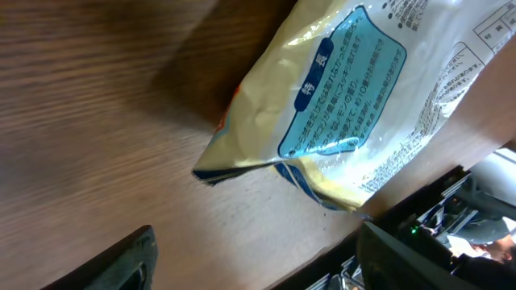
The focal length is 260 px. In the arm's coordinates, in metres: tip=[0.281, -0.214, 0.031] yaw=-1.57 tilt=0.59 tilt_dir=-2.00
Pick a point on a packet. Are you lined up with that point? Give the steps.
Packet: pixel (353, 88)
Where the gripper would land: (208, 164)
Error right in the picture ≈ 0.048 m
Error up in the picture ≈ 0.043 m
Picture right, in the arm's axes = (cos(yaw), sin(yaw)) = (cos(-1.57), sin(-1.57)) = (0.001, -1.000)
Picture up, in the arm's axes = (-sin(yaw), cos(yaw)) = (1.000, 0.001)
Move = error right × picture right + error up × picture up = 0.048 × (0.001, -1.000) + 0.043 × (1.000, 0.001) = (0.043, -0.048) m
Target = tip + move = (0.281, -0.214) + (0.043, -0.048) = (0.324, -0.262) m
Length of the move = √(0.043² + (-0.048)²) = 0.064 m
Lined up (within 0.02 m)? 0.064 ≥ 0.02, so no
